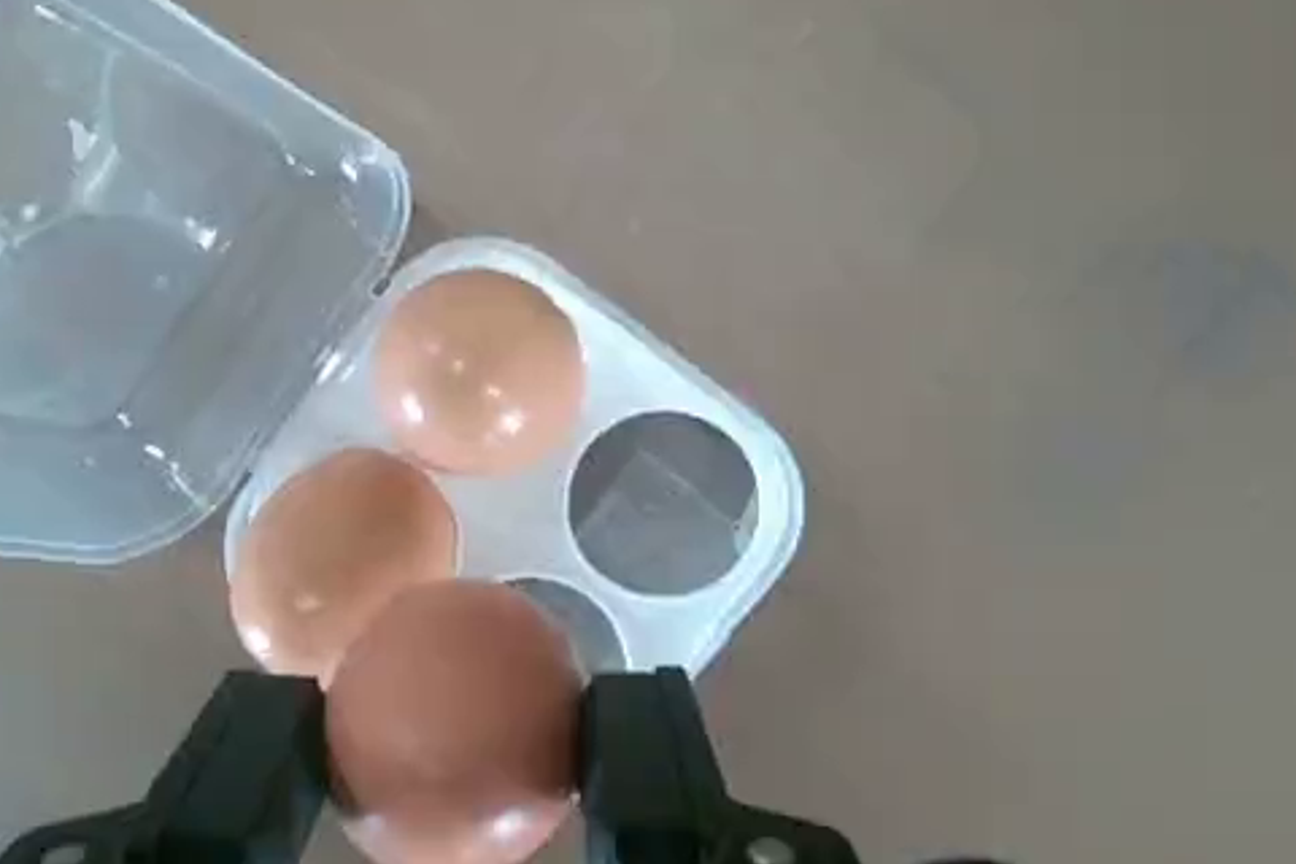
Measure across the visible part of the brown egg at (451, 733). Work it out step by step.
Real size ≈ 3.1 cm
Opposite edges: (328, 733), (573, 733)
Size in pixels = 573 - 328 = 245 px
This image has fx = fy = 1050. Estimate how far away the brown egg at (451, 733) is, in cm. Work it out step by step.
Depth = focal length × real size / size in pixels = 1050 × 3.1 / 245 = 13.3 cm
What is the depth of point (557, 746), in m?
0.130
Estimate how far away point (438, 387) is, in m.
0.195
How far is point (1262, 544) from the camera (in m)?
0.248
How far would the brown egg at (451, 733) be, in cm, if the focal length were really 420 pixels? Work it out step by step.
Depth = focal length × real size / size in pixels = 420 × 3.1 / 245 = 5.3 cm
